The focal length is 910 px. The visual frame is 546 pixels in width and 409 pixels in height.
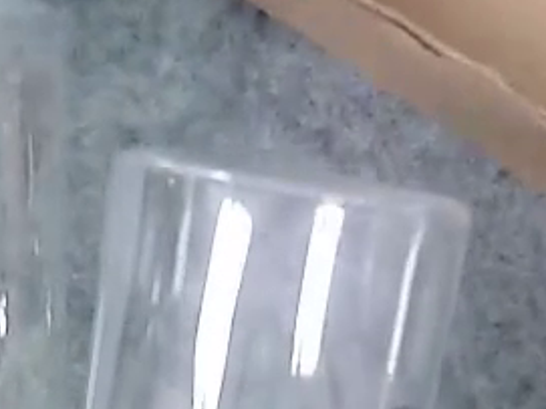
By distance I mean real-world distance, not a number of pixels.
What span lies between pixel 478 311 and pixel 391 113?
44 mm

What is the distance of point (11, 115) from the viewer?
7.68 inches

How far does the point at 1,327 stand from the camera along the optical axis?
7.45 inches

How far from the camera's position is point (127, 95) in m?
0.19

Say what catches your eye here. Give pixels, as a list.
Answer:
- bottle (268, 317)

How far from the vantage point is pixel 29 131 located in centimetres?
19.4

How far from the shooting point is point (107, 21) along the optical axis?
196mm

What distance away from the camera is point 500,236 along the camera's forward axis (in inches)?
7.15

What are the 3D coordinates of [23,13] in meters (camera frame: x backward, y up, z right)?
(-0.198, 0.040, -0.053)

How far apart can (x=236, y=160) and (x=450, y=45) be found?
4.9cm

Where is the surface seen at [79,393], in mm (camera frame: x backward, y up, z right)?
(-186, -39, -40)

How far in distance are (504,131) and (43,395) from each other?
106mm

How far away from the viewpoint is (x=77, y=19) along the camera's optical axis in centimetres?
19.7

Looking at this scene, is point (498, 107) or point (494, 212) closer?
point (498, 107)

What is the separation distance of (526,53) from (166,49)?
7.3 centimetres

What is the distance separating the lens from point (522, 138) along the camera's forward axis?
150 millimetres

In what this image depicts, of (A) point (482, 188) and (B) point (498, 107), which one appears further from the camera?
(A) point (482, 188)
